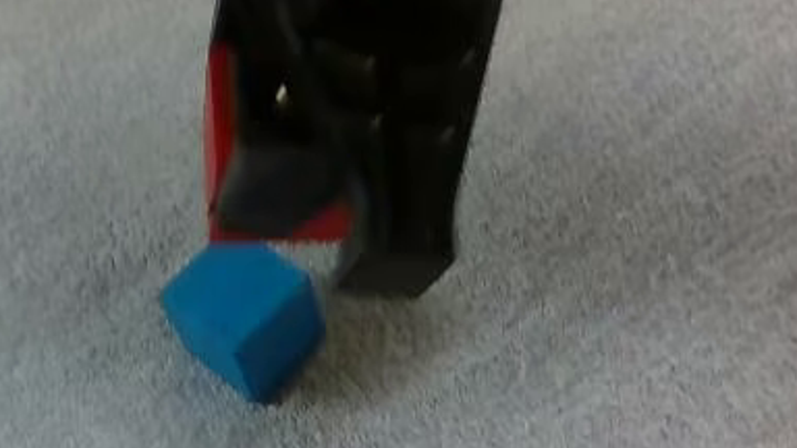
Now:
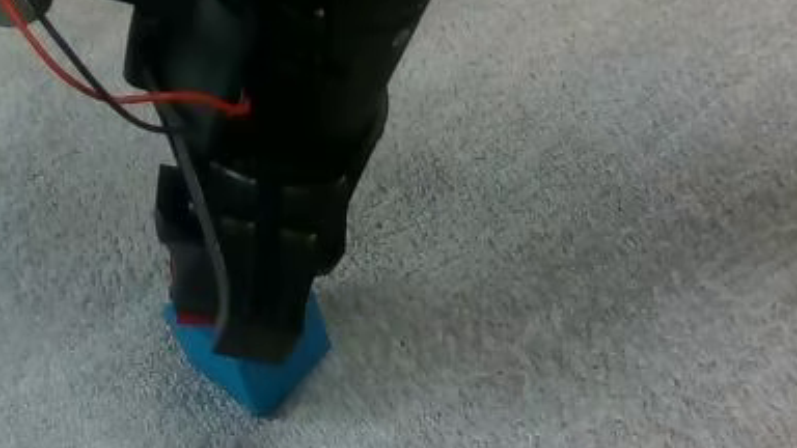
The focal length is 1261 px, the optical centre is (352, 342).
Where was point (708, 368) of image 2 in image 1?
[704, 353]
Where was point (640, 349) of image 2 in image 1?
[635, 335]
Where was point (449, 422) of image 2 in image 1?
[445, 408]
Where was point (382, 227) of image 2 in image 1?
hidden
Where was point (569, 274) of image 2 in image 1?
[566, 260]
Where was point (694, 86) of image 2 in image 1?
[691, 69]
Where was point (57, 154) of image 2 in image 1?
[50, 138]
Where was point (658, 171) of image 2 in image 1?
[655, 155]
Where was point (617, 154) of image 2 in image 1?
[614, 138]
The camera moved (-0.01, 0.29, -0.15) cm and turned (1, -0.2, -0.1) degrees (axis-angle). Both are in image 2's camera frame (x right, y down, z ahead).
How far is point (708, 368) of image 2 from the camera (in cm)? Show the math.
In image 1: (704, 353)
Lens distortion: small
With the camera's turn undone = (704, 353) rotated by (-1, 0.2, 0.1) degrees = (709, 376)
Shift in y = 376 - 368 = 8 px, too small to triangulate
Estimated depth ≈ 45.2 cm
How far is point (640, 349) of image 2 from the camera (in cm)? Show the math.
In image 1: (635, 335)
Lens distortion: small
With the camera's turn undone = (635, 335) rotated by (-1, 0.2, 0.1) degrees = (640, 358)
Shift in y = 358 - 349 = 9 px, too small to triangulate
Estimated depth ≈ 45.9 cm
